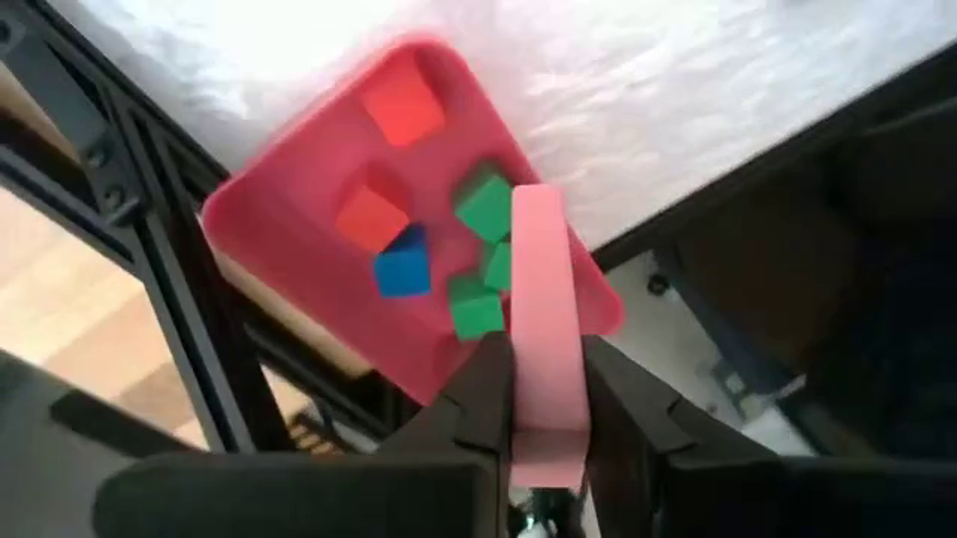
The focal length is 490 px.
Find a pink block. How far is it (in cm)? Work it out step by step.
Location: (540, 305)
Edges: (512, 337), (581, 336)
Size in pixels = √((581 - 512)² + (337 - 336)²) = 69 px
Actual size ≈ 1.4 cm
Depth = focal length · actual size / size in pixels = 490 · 1.4 / 69 = 9.9 cm
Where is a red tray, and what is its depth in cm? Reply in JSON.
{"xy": [247, 223], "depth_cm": 24.0}
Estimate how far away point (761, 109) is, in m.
0.290
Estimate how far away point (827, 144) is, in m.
0.294
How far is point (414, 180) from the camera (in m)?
0.277
